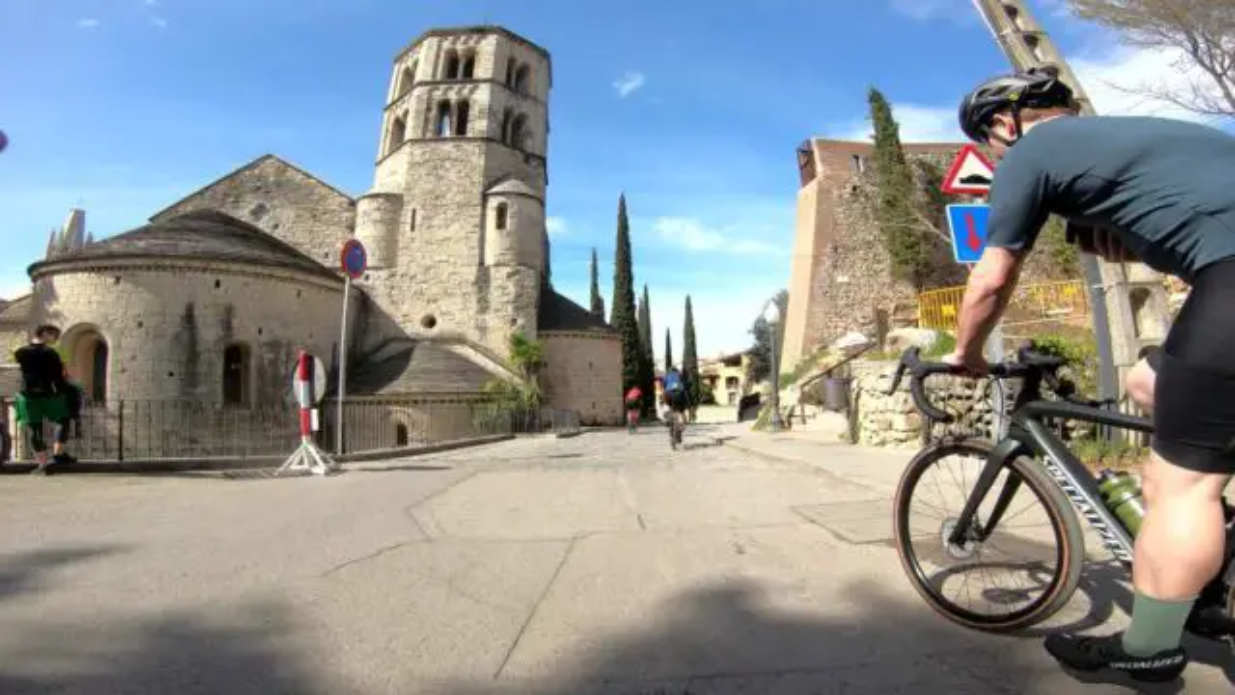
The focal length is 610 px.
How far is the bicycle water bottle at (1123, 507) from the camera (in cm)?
184.1
